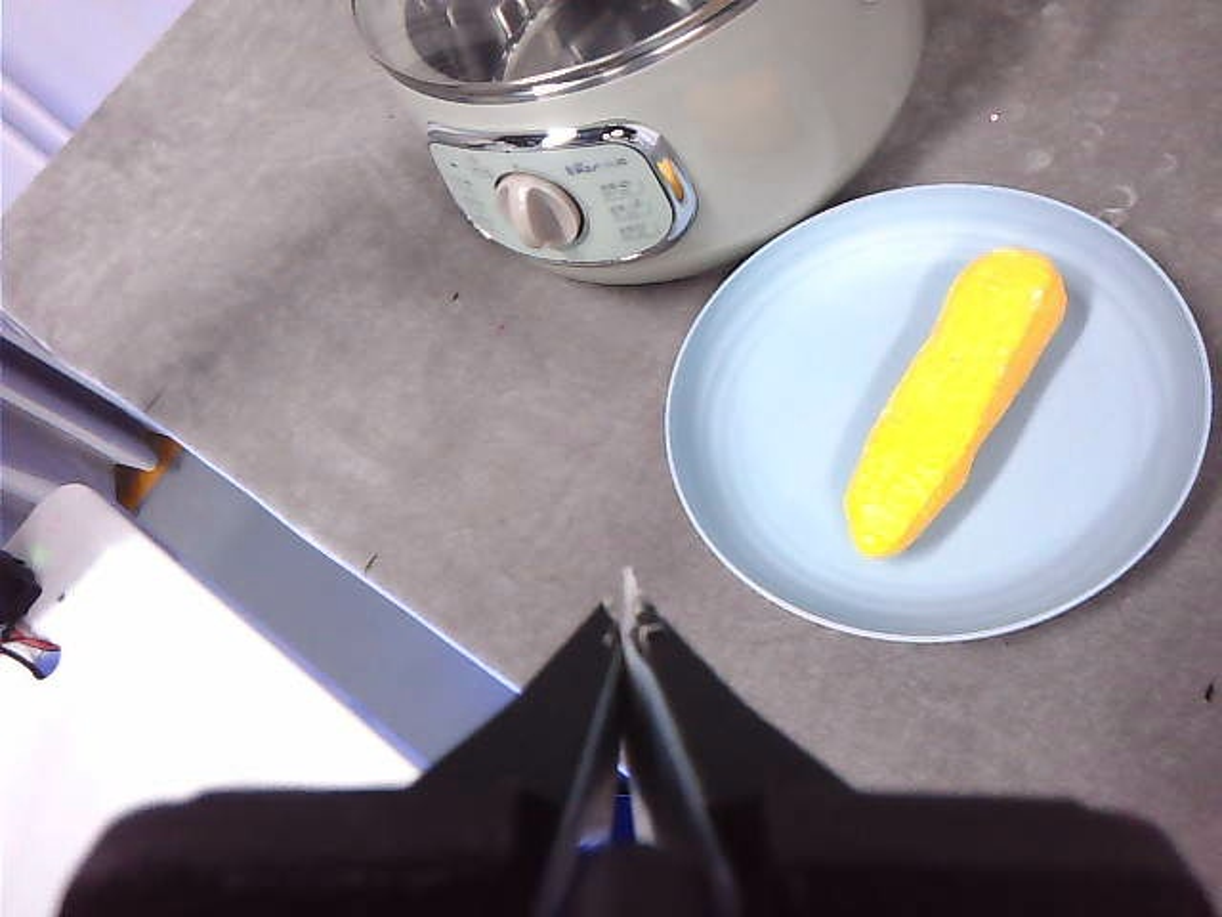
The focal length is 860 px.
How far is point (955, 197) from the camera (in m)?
0.369
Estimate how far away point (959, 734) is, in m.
0.299
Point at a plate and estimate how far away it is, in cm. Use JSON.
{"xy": [795, 354], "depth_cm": 38.5}
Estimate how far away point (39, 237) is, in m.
0.670
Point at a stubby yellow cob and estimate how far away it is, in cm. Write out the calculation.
Location: (1003, 310)
Opposite edges: (861, 549), (1036, 253)
Apparent size = √((1036 − 861)² + (549 − 253)²) = 344 px
Actual size ≈ 13.1 cm
Depth = focal length × actual size / apparent size = 860 × 13.1 / 344 = 32.8 cm
